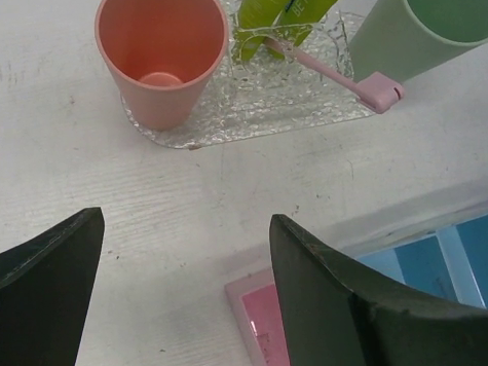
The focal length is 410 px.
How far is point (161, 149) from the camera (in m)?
0.385
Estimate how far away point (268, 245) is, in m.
0.379
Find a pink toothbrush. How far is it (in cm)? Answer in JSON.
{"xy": [377, 92], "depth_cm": 27.1}
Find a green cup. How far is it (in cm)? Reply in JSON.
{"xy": [443, 5], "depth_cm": 34.2}
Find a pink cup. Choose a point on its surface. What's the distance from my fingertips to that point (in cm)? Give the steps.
Where the fingertips would meet: pixel (184, 220), depth ≈ 14.9 cm
Pink cup: pixel (160, 23), depth ≈ 32.0 cm
Ahead = object depth - fingertip depth = 32.0 - 14.9 = 17.1 cm
Right of the fingertips ≈ -2.5 cm
Down from the fingertips ≈ -13.7 cm
Straight-line distance = √(ahead² + right² + down²) = √(17.1² + (-2.5)² + (-13.7)²) = 22.1 cm
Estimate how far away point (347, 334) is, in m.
0.070
